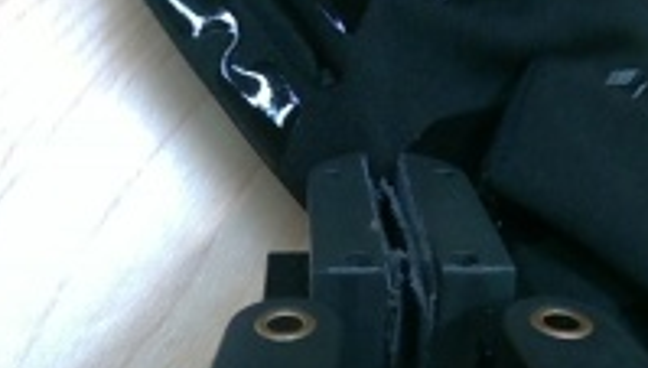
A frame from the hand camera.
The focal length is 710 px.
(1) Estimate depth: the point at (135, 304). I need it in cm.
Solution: Depth: 11.1 cm.
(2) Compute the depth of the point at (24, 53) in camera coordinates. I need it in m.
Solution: Approximately 0.127 m.
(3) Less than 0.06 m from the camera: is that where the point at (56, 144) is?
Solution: No
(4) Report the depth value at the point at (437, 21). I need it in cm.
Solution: Estimated at 13.0 cm.
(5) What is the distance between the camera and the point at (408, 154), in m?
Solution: 0.108 m from the camera.
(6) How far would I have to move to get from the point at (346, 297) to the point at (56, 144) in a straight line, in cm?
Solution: They're about 6.5 cm apart.
